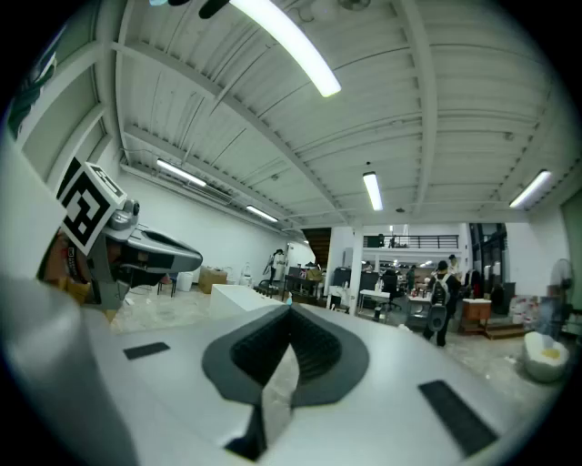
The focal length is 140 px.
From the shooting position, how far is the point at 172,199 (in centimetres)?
317.1

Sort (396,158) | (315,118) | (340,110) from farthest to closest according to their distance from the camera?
(396,158), (315,118), (340,110)

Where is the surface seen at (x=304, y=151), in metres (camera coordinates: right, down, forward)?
(0.179, -1.309, 1.961)

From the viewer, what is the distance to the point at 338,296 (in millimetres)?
3202

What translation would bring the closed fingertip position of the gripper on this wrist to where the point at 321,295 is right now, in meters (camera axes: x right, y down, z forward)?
(0.937, 1.901, 4.097)

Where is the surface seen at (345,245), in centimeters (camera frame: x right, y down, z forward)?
(205.0, 40.2, 518.7)

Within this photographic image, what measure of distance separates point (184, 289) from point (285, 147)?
152.79 inches

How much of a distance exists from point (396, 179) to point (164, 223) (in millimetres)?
5631

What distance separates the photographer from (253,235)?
521.7cm

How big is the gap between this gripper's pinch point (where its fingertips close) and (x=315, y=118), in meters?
1.957

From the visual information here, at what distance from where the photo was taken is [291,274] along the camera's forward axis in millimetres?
4880

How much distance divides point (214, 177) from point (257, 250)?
3275 mm

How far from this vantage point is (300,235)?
586.5 centimetres

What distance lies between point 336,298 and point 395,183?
117.21 inches

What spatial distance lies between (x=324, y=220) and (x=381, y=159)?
2935 millimetres

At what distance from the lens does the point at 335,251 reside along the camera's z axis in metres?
4.548

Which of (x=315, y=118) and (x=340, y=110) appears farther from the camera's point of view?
(x=315, y=118)

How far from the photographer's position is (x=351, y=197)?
300.9 centimetres

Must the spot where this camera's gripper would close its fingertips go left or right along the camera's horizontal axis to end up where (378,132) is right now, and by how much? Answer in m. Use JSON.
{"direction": "right", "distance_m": 1.087}

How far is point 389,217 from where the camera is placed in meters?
3.341

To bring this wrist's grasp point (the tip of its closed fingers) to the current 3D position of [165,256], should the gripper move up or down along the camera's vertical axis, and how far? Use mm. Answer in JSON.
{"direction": "up", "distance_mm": 26}

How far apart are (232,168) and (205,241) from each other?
251.6cm

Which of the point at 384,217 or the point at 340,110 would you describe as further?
the point at 384,217

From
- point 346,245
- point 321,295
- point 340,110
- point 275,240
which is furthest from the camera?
point 275,240

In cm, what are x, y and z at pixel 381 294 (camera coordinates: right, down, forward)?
(215.4, 144.3, 285.8)

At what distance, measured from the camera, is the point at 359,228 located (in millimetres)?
3787

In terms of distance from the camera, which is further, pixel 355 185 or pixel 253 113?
pixel 355 185
